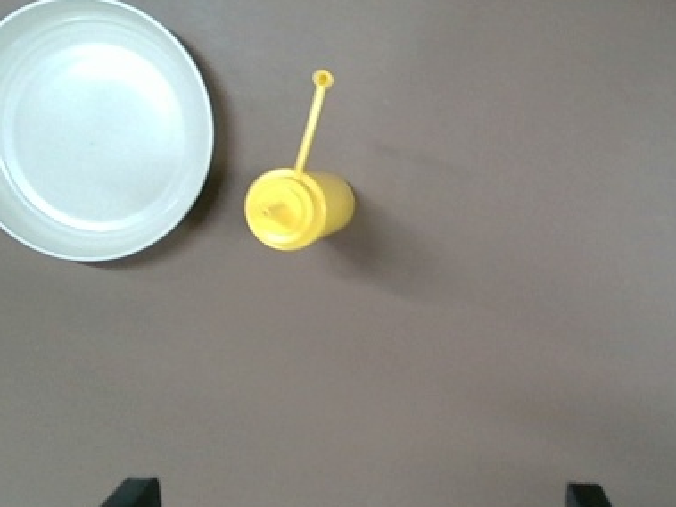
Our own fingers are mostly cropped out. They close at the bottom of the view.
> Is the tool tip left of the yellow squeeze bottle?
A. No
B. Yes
A. No
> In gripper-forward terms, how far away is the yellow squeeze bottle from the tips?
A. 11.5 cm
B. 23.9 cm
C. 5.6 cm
B. 23.9 cm
